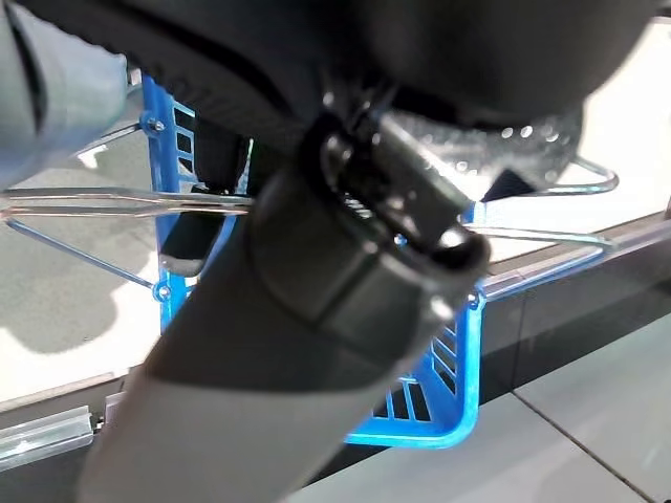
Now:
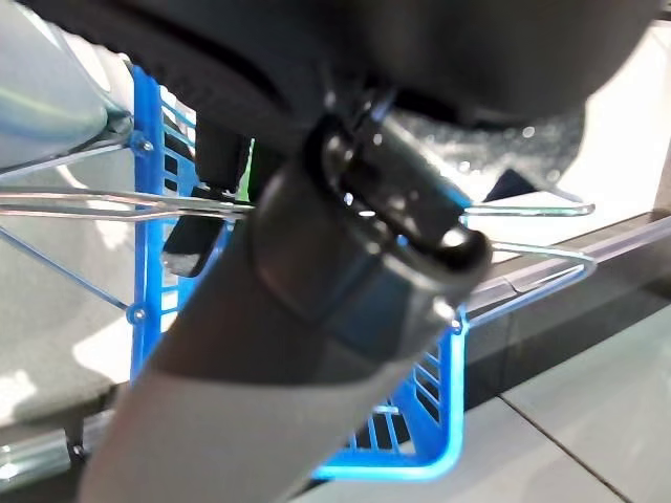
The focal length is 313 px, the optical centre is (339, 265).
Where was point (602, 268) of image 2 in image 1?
[616, 264]
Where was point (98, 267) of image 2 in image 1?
[122, 250]
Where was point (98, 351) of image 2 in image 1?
[119, 333]
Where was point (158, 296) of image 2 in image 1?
hidden
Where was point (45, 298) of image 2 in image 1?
[71, 278]
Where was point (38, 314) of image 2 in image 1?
[63, 294]
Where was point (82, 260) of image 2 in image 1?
[107, 242]
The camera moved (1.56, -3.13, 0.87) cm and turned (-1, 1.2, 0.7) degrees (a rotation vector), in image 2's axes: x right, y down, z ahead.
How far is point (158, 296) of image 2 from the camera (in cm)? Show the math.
In image 1: hidden, so can't triangulate
Depth by eye ~ 23.1 cm
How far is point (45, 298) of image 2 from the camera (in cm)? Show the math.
In image 1: (71, 278)
Lens distortion: small
Without the rotation = (71, 278) rotated by (1, -1.2, -0.7) degrees = (60, 276)
Parallax in y = 276 - 298 = -22 px
Pixels from centre = 276 - 265 = 11 px
Depth = (focal length * move down - pixels from centre * move ahead) / parallax = (313 * (-3.13) - 11 * 0.87) / (-22) = (-979.69 - 9.57) / (-22) = -989.26 / (-22) = 45.0 cm
